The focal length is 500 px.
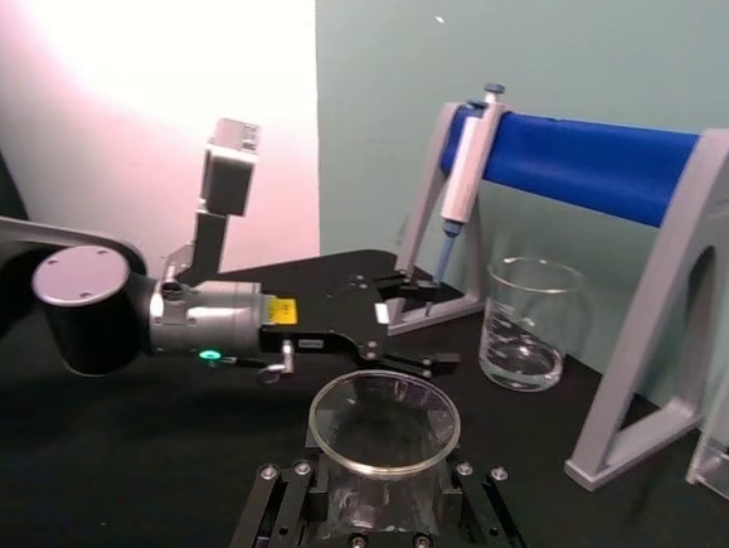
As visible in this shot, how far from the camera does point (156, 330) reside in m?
0.34

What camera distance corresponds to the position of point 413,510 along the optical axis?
0.15 metres

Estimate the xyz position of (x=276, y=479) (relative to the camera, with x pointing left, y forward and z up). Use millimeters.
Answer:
(26, 145, -61)

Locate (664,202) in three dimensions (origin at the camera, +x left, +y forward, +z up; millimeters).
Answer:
(-217, 360, 52)

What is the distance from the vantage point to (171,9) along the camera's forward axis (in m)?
0.86

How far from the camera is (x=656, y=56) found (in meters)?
0.44

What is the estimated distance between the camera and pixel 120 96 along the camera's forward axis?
2.841 feet

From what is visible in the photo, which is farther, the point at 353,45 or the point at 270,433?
the point at 353,45

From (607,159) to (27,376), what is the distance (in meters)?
0.60

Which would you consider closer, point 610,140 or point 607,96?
point 610,140

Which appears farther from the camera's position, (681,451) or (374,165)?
(374,165)

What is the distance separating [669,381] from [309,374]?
1.182 feet

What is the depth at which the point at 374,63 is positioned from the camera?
0.84 m

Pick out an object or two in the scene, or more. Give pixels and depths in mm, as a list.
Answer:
- flask (384,421): 178 mm

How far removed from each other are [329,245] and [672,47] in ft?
2.61

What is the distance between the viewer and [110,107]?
34.05 inches

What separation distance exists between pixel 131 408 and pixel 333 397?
0.37 m

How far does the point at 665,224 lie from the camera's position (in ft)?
1.15
